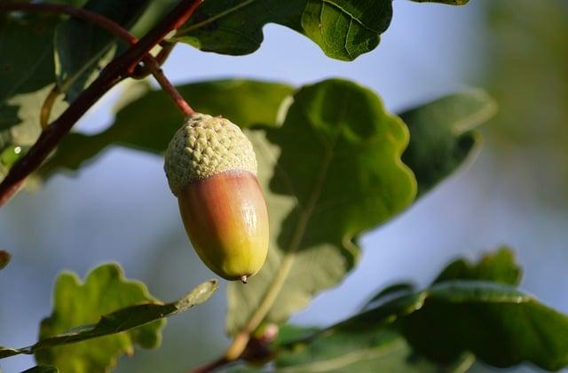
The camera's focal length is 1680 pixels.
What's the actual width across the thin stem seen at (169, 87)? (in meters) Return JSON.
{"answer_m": 0.002}
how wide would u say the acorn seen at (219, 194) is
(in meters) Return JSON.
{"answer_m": 0.014}
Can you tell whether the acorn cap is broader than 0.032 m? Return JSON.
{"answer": false}
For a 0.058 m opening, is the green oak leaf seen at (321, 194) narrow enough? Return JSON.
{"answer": true}
